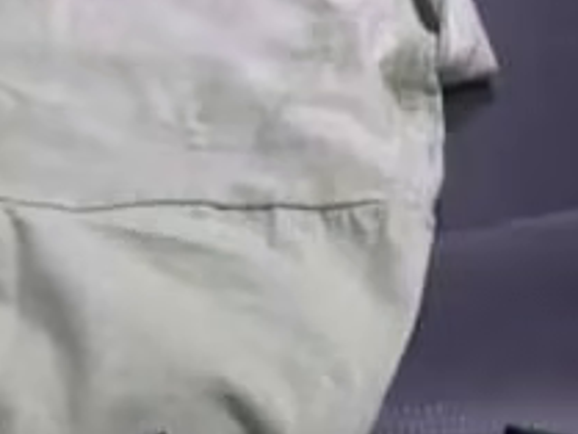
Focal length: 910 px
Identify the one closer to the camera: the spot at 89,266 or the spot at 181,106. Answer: spot at 89,266
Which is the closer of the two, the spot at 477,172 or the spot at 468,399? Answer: spot at 468,399
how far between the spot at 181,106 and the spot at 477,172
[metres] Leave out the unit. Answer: 0.114
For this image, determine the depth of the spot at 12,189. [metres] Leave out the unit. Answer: 0.303
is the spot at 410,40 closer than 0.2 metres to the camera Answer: no
